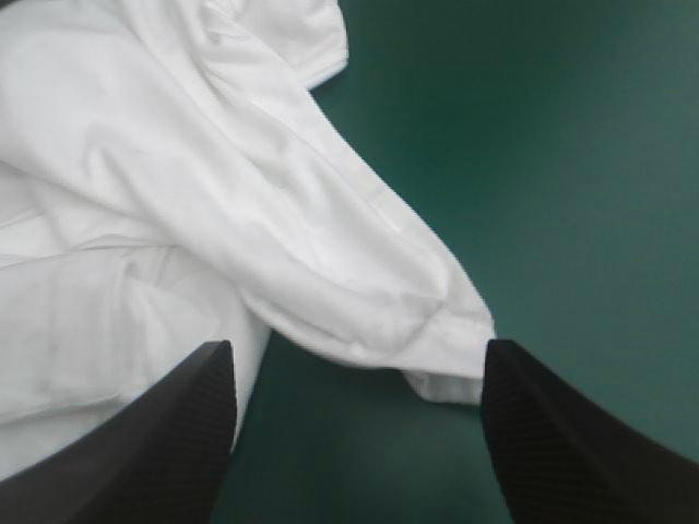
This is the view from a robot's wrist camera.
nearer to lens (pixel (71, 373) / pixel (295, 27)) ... Pixel (71, 373).
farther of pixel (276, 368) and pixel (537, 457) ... Pixel (276, 368).
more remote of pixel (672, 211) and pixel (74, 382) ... Pixel (672, 211).
